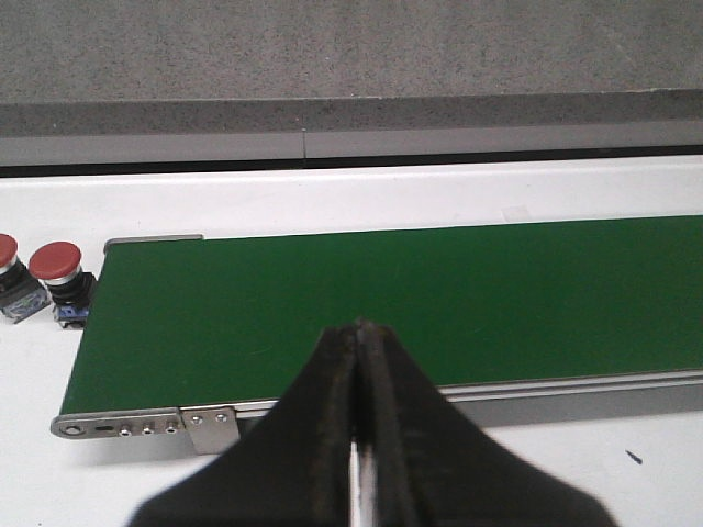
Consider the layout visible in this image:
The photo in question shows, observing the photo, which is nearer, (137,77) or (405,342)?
(405,342)

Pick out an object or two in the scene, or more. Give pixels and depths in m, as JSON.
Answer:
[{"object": "green conveyor belt", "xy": [417, 302], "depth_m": 0.409}]

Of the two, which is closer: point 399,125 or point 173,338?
point 173,338

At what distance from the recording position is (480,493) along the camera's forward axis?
62 millimetres

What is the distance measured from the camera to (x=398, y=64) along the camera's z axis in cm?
59.8

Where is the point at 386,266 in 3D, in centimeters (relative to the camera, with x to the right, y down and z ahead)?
(2.7, 2.2, 43.2)

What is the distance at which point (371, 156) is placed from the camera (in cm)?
62.4

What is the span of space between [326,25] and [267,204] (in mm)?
242

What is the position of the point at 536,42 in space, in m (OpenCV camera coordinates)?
(0.217, -0.233, 0.640)

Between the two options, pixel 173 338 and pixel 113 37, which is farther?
pixel 113 37

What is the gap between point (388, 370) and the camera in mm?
94

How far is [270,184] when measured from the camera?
1.954ft

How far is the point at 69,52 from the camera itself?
23.28 inches

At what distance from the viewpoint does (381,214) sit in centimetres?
56.8

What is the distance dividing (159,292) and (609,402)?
14.29 inches

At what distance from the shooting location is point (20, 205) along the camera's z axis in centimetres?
55.9

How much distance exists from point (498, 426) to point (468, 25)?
47.5cm
